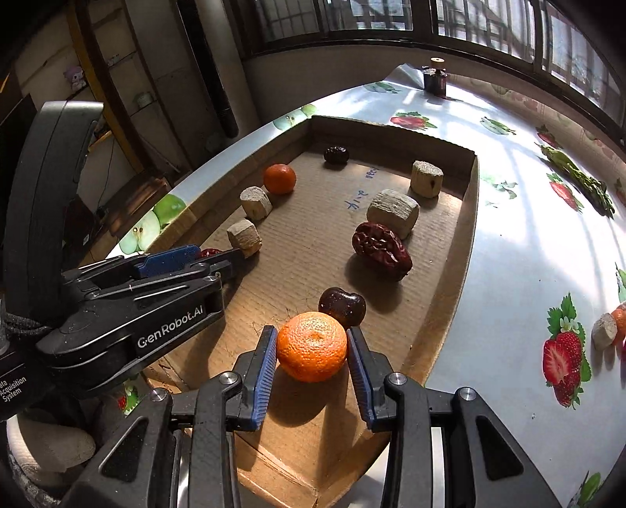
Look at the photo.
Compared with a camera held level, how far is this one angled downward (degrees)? 52
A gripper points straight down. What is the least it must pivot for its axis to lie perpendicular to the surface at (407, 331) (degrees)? 0
